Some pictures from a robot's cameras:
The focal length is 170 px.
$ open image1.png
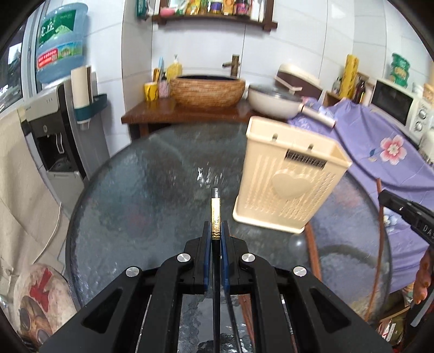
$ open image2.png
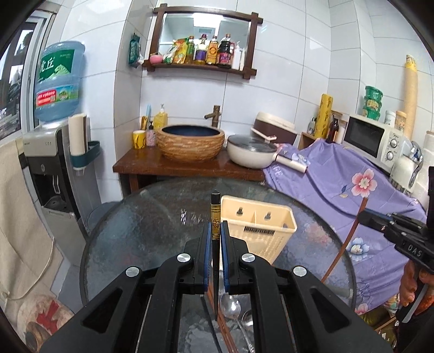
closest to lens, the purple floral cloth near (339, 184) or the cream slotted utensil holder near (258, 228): The cream slotted utensil holder
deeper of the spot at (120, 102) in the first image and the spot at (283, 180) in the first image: The spot at (120, 102) in the first image
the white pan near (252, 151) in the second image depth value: 0.800 m
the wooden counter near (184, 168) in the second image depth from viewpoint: 0.797 m
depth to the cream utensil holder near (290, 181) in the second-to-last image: 0.202 m
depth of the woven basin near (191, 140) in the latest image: 0.758 m
